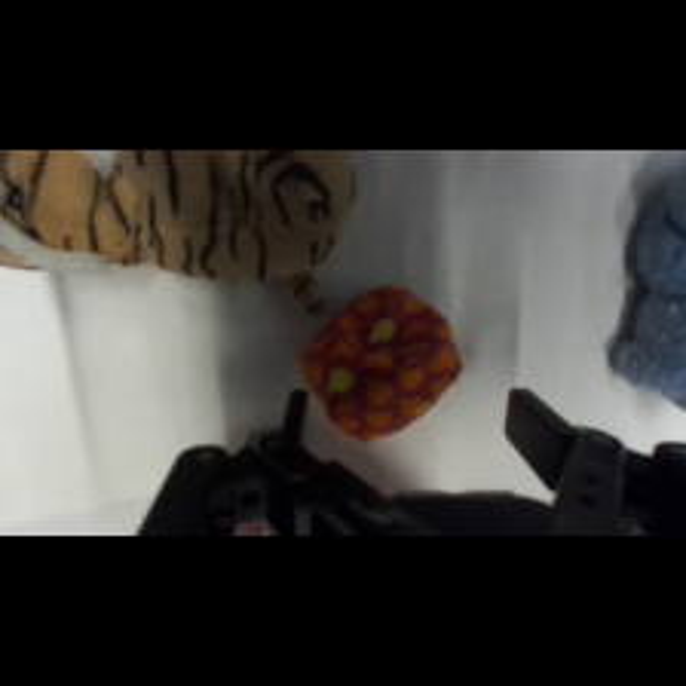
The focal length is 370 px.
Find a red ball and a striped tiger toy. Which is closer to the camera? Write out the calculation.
Red ball: at (381, 362), depth ≈ 15.1 cm
Striped tiger toy: at (185, 206), depth ≈ 12.0 cm
Comparison: 12.0 < 15.1
Closer: striped tiger toy
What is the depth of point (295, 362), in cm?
19.1
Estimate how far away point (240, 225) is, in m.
0.132
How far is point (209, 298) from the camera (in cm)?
18.1
